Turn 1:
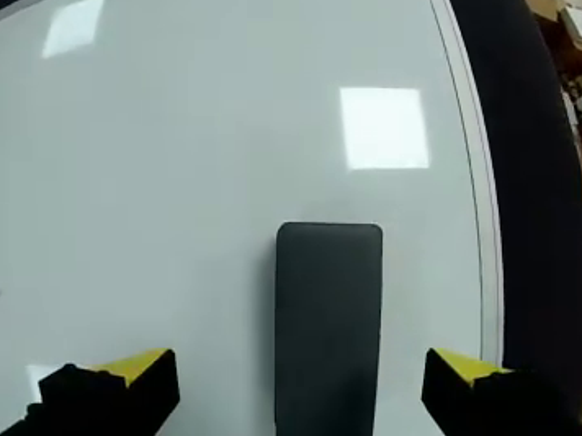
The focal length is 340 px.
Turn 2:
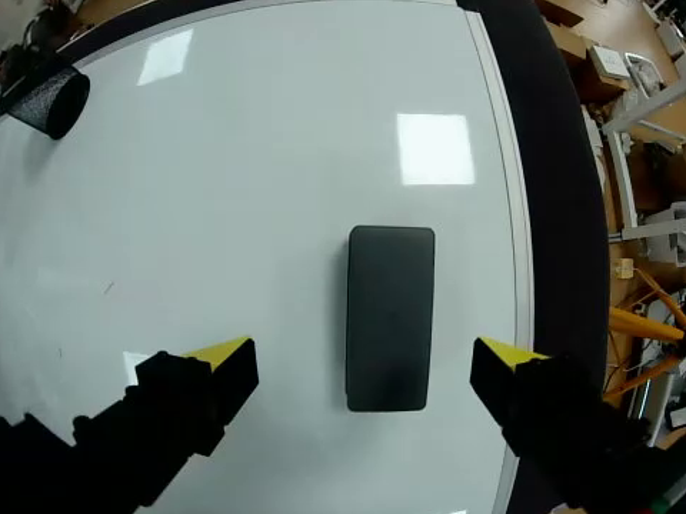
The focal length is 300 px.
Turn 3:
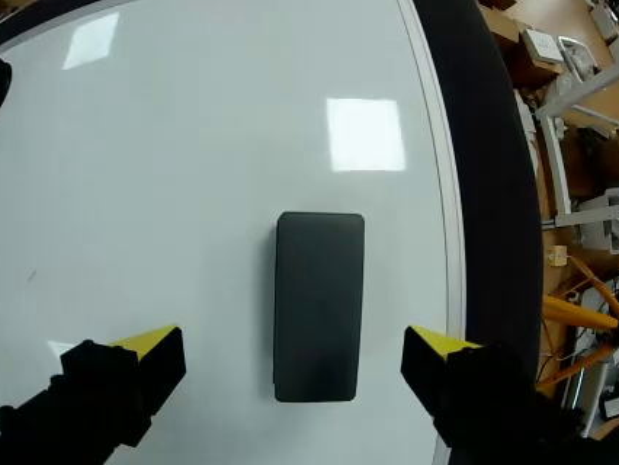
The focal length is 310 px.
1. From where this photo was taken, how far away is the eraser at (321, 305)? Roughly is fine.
16 cm.
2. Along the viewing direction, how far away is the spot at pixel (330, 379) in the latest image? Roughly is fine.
16 cm.
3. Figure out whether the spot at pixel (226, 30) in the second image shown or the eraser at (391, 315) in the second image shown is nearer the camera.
The eraser at (391, 315) in the second image shown.
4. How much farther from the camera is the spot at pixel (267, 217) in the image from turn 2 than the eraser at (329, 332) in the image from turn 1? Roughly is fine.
6 cm.
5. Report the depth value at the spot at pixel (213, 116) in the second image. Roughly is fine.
20 cm.
